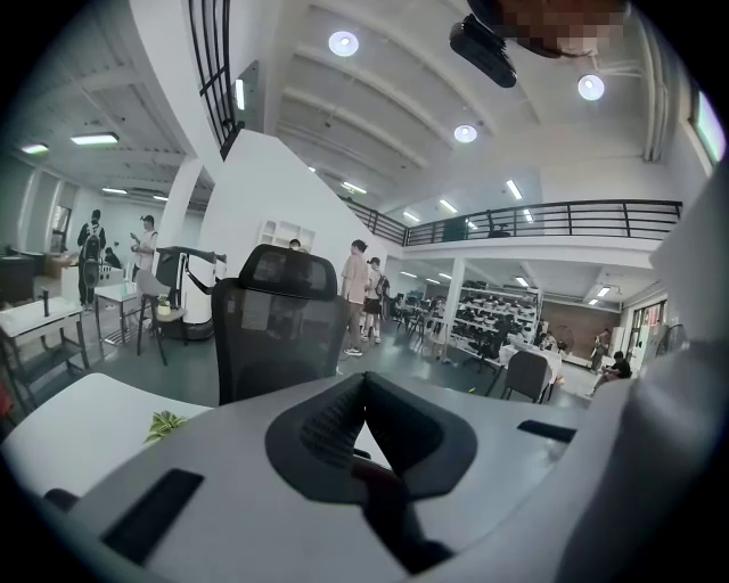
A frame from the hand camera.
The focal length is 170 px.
* **camera proximity the spot at (418,203) vs the spot at (268,210):** spot at (268,210)
* **the spot at (387,366) depth value (feet):** 8.1
* **camera-to-spot at (234,149) distance (feet):** 7.7
* **closest between the spot at (318,251) and the spot at (313,256):** spot at (313,256)
* **line length the spot at (234,149) to the spot at (418,203) (feet):** 21.7
* **the spot at (268,210)–the spot at (313,256) distance (feet):** 9.6
* **the spot at (392,253) depth (feet):** 19.9
